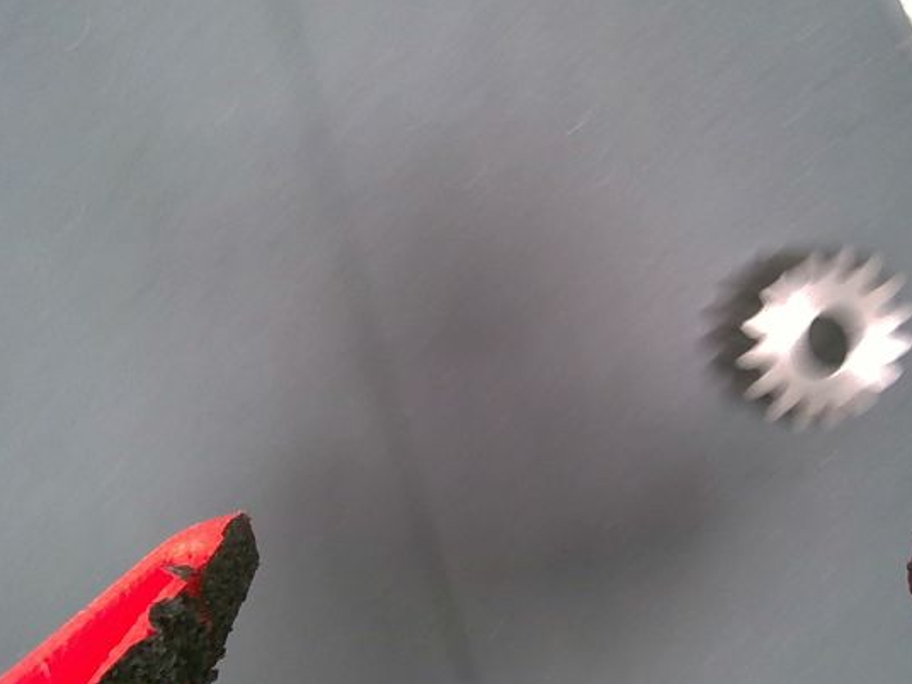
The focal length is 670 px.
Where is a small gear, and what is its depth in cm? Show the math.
Pixel: (829, 346)
Endpoints: (768, 396), (883, 280)
Size in the image = sqrt((883 - 768)^2 + (396 - 280)^2) = 163 px
Physical size ≈ 3.9 cm
Distance from the camera = focal length * physical size / size in the image = 670 * 3.9 / 163 = 16.0 cm
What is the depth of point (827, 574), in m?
0.207
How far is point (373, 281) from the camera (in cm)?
15.9
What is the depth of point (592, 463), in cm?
18.2
